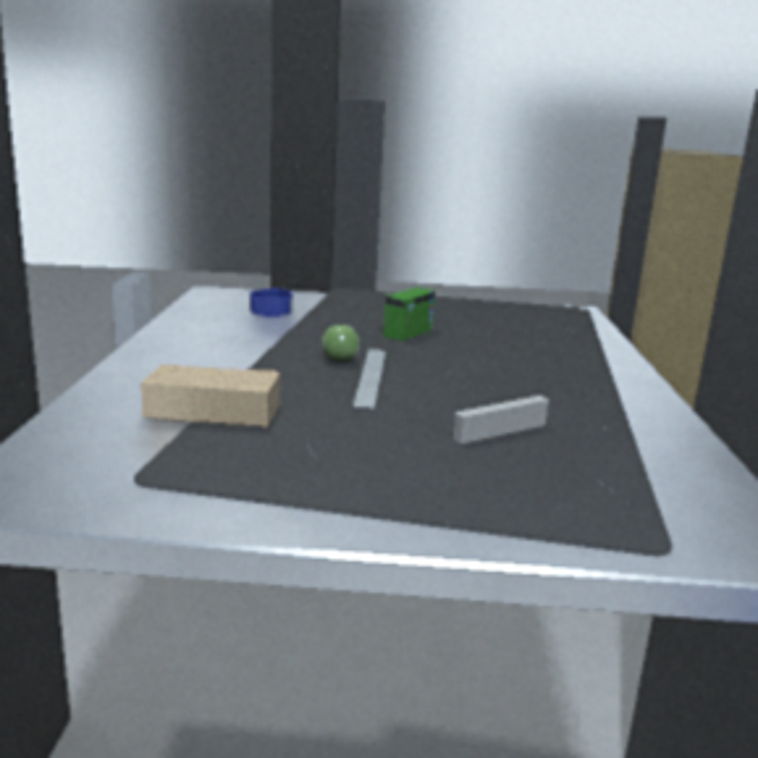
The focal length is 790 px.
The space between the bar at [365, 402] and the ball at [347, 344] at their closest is 1.2 centimeters.
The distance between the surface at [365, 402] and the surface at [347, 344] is 11.9 centimeters.
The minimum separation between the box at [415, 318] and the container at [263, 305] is 15.4 centimeters.
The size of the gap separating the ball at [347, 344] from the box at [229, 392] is 12.7 centimeters.
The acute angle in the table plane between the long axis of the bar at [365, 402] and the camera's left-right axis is 86°.
